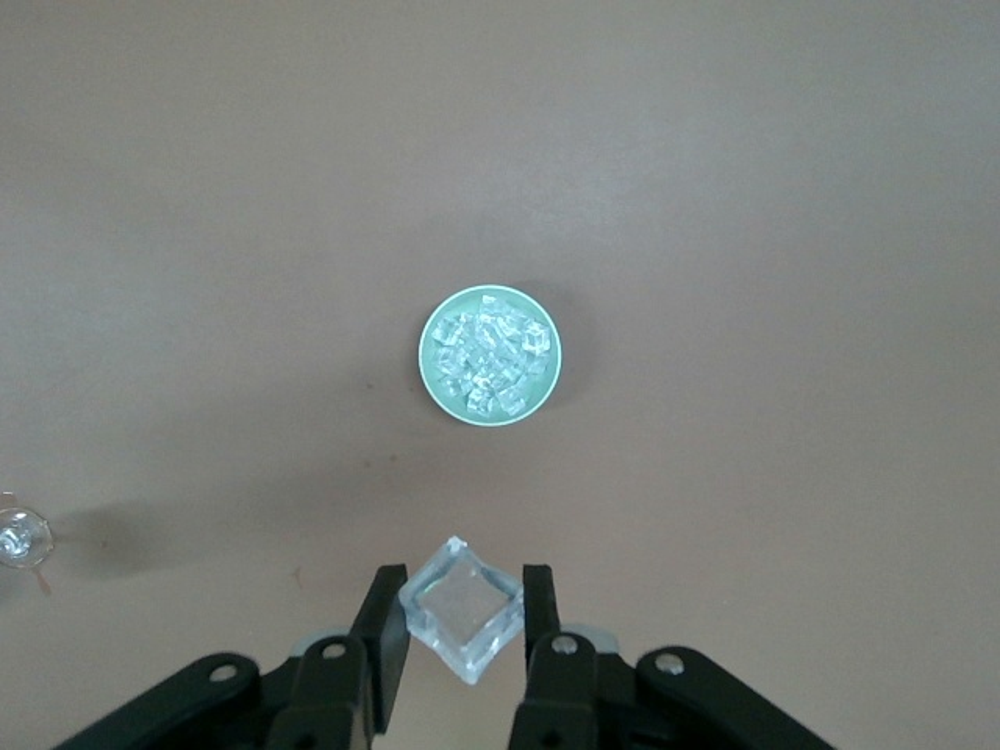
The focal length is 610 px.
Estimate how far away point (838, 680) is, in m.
0.691
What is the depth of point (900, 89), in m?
0.576
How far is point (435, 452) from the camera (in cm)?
63.8
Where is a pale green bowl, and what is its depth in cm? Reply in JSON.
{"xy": [492, 353], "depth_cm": 58.8}
